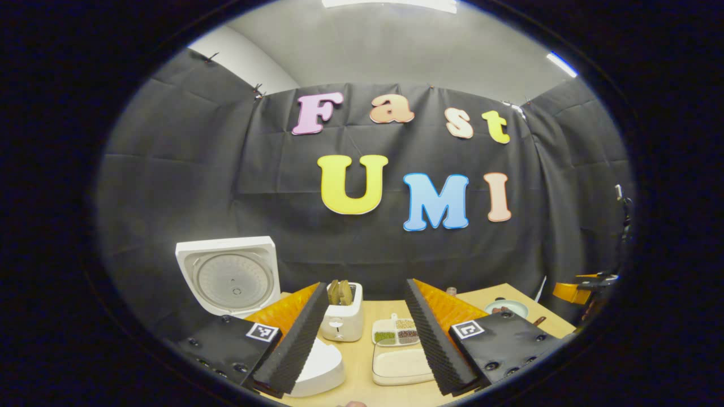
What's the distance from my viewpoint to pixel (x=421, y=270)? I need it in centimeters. About 84.6 cm from the camera.
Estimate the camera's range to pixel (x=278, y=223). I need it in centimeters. Roughly 84.9 cm.
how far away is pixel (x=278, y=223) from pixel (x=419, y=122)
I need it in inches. Approximately 38.3 in.
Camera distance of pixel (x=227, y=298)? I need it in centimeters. The depth is 30.2 cm.
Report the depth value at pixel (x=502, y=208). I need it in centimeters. 81.6 cm from the camera.
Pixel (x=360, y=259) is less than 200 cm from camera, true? Yes.
